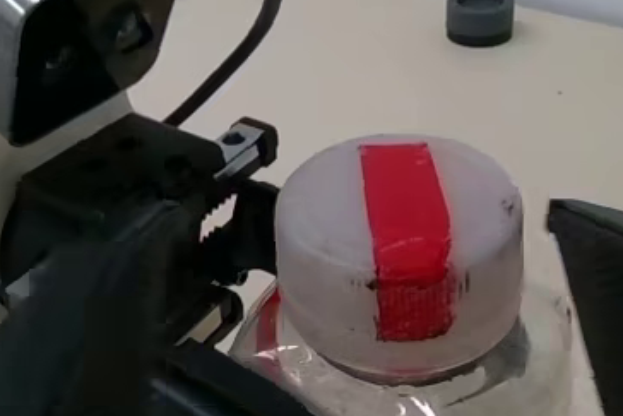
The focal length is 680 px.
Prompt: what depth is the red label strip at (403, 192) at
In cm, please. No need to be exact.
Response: The estimated depth of the red label strip at (403, 192) from the camera is 11cm.

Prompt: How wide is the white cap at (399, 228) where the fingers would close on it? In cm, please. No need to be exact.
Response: Measured across, the white cap at (399, 228) comes to 4cm.

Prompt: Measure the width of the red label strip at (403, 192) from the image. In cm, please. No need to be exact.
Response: Side to side, the width of the red label strip at (403, 192) is about 1cm.

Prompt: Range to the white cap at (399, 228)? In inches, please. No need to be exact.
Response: The camera sees the white cap at (399, 228) at a depth of 4in.

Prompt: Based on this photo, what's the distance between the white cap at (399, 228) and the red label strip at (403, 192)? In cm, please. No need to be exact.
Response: Going straight from the white cap at (399, 228) to the red label strip at (403, 192) covers 1cm.

